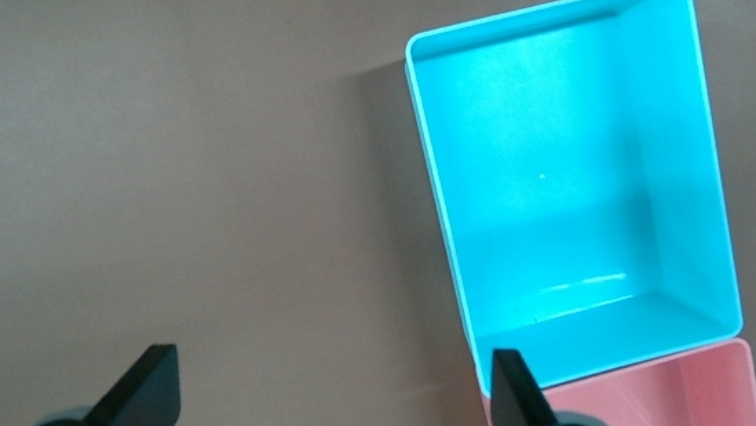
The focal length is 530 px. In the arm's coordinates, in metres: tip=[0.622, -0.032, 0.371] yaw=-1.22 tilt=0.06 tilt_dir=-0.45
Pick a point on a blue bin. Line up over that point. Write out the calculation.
Blue bin: at (562, 112)
Spot straight below the gripper: (345, 197)
Offset right in the picture ≈ 0.222 m
Offset up in the picture ≈ 0.084 m
Picture right, in the arm's axes = (cos(yaw), sin(yaw)) = (cos(-1.22), sin(-1.22)) = (0.344, -0.939)
Picture up, in the arm's axes = (-sin(yaw), cos(yaw)) = (0.939, 0.344)
Move = offset right * picture right + offset up * picture up = 0.222 * (0.344, -0.939) + 0.084 * (0.939, 0.344) = (0.155, -0.180) m
New position = tip + move = (0.622, -0.032) + (0.155, -0.180) = (0.777, -0.212) m
Length of the move = sqrt(0.155^2 + (-0.180)^2) = 0.238 m
Lined up before moving (within 0.02 m)? 0.238 >= 0.02, so no
